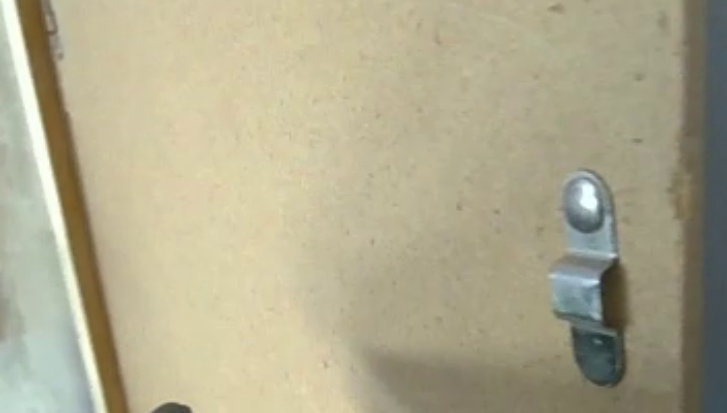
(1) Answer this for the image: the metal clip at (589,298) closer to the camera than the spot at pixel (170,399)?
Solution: Yes
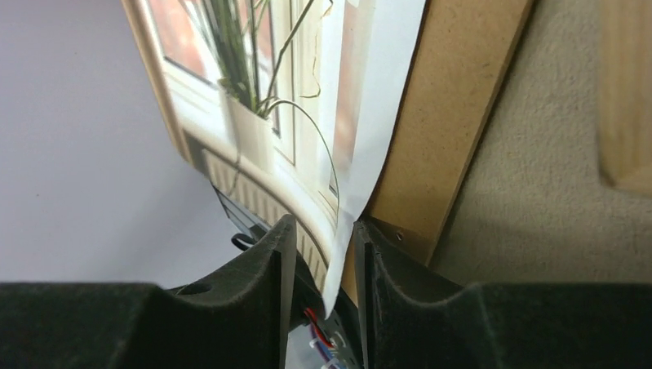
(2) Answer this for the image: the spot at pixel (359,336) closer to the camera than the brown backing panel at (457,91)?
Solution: No
